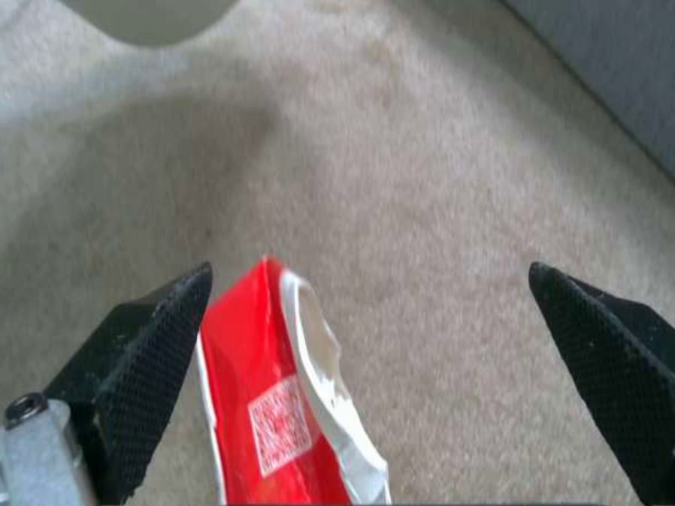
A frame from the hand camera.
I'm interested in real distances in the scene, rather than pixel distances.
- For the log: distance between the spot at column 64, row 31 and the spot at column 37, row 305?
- 31 cm
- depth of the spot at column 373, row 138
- 37 cm
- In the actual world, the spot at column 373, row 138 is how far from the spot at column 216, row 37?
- 23 cm
